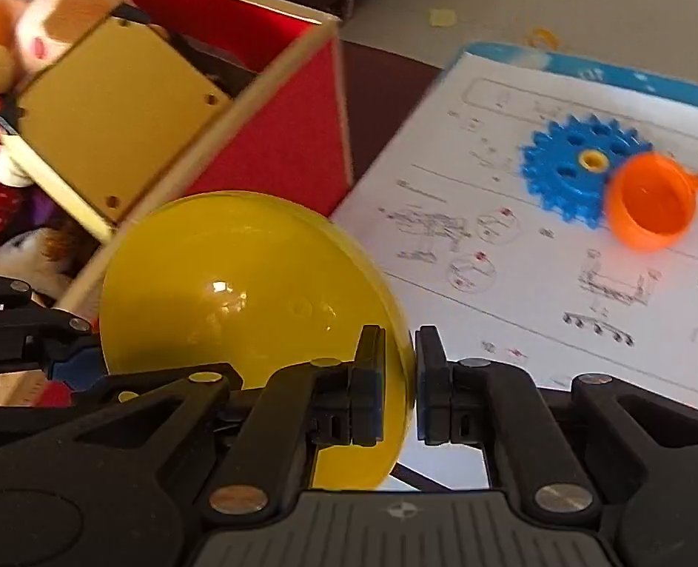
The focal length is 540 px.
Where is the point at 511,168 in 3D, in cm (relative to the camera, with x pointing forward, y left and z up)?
(45.6, -14.0, 9.8)

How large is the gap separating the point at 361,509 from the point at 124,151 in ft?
0.86

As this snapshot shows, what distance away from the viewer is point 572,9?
1366 mm

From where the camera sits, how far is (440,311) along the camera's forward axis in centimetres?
39.5

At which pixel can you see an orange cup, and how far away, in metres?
(653,200), 0.363 metres

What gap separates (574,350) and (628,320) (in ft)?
0.15

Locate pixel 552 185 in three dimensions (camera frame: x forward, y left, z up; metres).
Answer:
(0.421, -0.164, 0.077)

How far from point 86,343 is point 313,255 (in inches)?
3.59

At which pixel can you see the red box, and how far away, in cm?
(277, 140), 33.2 cm

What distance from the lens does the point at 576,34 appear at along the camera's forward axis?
1.30 meters

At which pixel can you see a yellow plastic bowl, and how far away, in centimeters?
(238, 274), 14.8 centimeters

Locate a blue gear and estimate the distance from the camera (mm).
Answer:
(573,163), 424 mm

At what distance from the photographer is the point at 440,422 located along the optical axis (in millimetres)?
99

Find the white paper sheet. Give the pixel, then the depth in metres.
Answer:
[535,288], 0.387 metres

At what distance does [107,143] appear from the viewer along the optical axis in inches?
10.57

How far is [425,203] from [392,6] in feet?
4.40

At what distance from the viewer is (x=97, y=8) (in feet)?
0.99

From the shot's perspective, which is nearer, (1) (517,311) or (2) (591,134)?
(1) (517,311)

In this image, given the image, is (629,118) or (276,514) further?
(629,118)

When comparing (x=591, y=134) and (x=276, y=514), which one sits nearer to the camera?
(x=276, y=514)

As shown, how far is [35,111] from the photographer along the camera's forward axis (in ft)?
0.83

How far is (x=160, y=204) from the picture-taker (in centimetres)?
26.2
